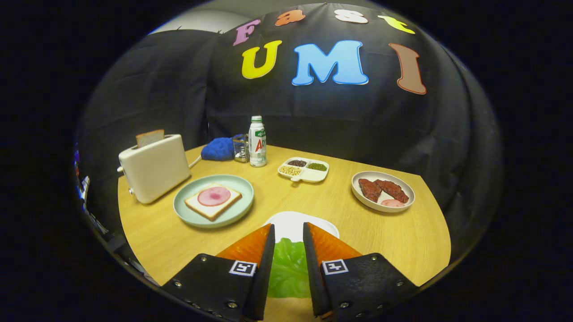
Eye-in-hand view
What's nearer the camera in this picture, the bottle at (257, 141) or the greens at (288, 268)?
That's the greens.
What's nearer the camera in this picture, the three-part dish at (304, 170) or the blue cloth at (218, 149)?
That's the three-part dish.
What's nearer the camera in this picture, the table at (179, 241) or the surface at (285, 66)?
That's the table at (179, 241).
